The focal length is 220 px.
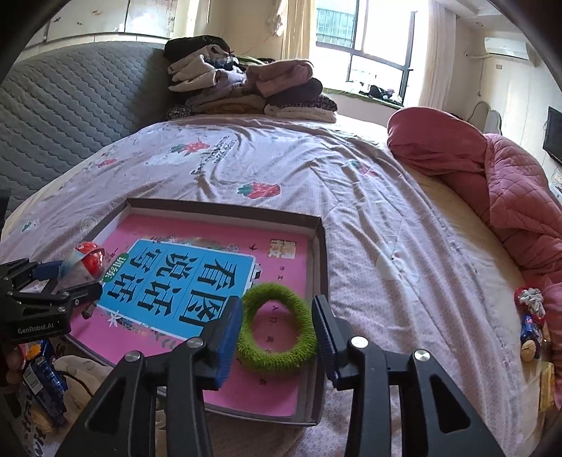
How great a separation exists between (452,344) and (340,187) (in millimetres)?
323

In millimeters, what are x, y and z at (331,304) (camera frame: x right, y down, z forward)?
(51, 57, 200)

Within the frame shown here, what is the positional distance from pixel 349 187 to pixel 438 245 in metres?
0.199

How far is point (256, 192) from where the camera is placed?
14.08 inches

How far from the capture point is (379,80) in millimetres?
2277

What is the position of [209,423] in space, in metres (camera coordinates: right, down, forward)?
(-0.050, 0.128, 0.111)

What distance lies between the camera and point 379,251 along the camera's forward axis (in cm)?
25.5

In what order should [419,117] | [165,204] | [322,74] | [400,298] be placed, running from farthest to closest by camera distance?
[322,74], [419,117], [165,204], [400,298]

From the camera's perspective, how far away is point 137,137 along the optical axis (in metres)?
0.606

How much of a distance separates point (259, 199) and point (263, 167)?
0.412ft

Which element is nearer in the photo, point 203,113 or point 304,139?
point 304,139

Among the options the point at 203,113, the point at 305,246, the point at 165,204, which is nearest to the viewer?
the point at 305,246

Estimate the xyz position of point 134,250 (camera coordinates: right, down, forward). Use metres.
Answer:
(-0.185, 0.006, 0.231)

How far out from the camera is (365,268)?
0.242 meters

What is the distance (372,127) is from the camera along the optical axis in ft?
3.563

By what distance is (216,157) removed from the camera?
452 millimetres

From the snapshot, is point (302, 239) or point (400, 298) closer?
point (400, 298)

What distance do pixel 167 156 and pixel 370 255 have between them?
497mm

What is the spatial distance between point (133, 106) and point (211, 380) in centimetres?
122.8

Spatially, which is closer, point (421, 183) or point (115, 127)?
point (421, 183)

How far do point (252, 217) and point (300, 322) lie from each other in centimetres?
15.8

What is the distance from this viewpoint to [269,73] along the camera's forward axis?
85.5cm

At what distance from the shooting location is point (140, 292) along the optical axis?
0.612ft
